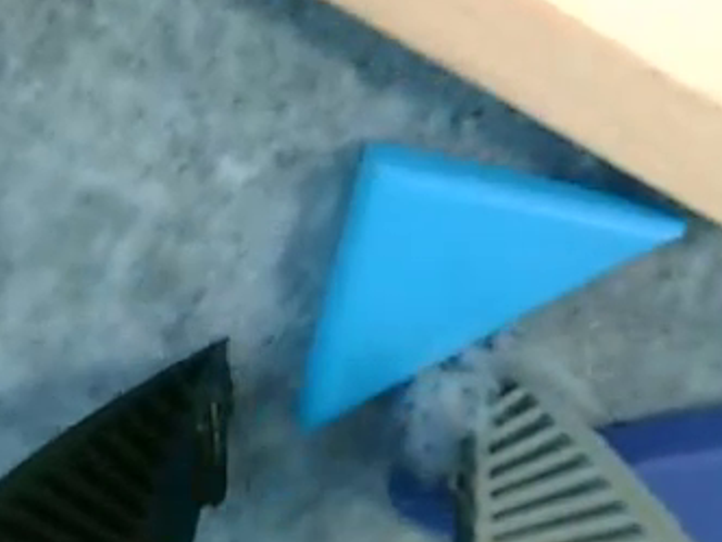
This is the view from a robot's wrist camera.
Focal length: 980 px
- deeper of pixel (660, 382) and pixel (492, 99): Pixel (660, 382).
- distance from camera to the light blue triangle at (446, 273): 4 in.
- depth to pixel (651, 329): 5 in.
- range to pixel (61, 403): 5 in.
